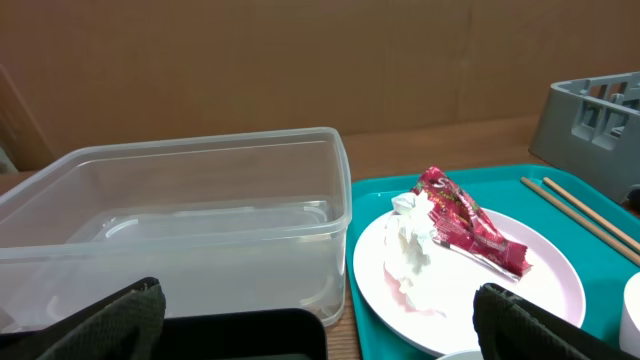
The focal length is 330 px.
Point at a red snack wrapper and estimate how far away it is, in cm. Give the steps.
Pixel: (467, 231)
Edge pixels: (416, 185), (519, 277)
Apparent span = sqrt((519 - 416)^2 + (277 - 185)^2) = 138 px
True span ≈ 12.7 cm
Distance = focal length * true span / apparent span = 330 * 12.7 / 138 = 30.4 cm
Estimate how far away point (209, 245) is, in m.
0.22
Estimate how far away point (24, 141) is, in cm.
60.9
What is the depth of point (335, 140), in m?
0.34
